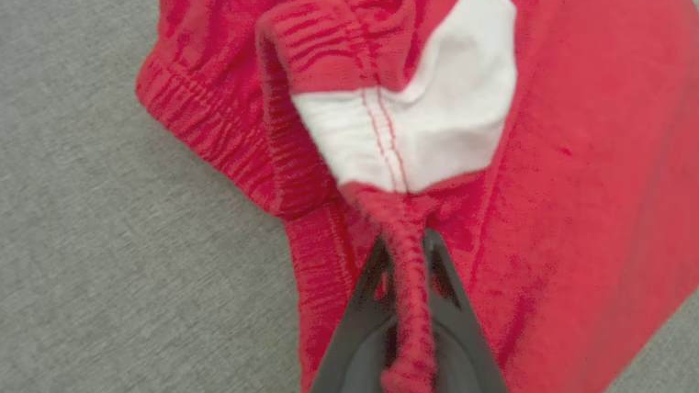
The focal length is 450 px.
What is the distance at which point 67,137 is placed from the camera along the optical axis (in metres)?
0.16

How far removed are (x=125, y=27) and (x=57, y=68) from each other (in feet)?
0.10

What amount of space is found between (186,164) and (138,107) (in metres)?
0.03

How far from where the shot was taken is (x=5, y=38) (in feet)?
0.60

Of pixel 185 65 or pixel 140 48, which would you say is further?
pixel 140 48

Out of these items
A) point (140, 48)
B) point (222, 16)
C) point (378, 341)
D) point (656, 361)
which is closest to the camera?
point (378, 341)

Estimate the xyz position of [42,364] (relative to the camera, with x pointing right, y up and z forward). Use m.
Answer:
(-0.087, -0.048, 0.131)

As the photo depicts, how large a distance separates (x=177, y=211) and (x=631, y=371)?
169 millimetres

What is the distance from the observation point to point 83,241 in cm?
14.7

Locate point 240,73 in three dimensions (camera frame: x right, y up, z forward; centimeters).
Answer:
(-3.1, 3.6, 13.6)

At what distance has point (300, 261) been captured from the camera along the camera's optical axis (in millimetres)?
144

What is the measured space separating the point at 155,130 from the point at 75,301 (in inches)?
2.49

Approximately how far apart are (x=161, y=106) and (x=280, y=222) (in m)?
0.05

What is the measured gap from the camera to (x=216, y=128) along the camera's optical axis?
141mm

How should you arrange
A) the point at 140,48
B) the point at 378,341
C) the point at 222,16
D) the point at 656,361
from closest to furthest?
the point at 378,341
the point at 222,16
the point at 656,361
the point at 140,48

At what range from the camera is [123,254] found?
0.15 m

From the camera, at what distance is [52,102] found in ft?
0.56

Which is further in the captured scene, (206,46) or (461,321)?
(206,46)

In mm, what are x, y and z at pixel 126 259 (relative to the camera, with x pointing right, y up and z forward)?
(-69, -20, 146)

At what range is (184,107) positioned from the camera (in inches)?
5.47

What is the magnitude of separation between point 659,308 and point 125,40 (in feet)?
0.77

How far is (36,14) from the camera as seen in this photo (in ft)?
0.63
